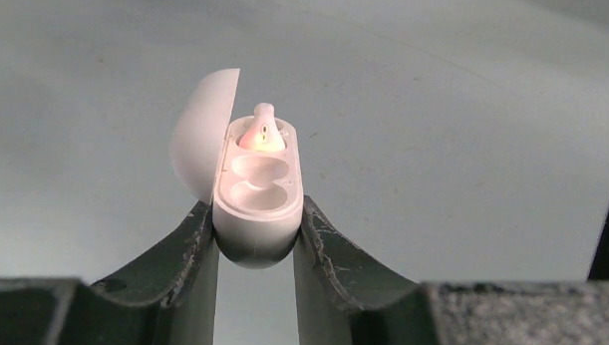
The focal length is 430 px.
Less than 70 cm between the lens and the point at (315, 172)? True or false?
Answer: true
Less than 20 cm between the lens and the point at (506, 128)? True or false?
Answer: false
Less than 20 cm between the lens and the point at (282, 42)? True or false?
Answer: false
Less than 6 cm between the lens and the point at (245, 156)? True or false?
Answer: false
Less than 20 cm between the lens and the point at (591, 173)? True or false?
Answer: false
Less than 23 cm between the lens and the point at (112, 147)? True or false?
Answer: false
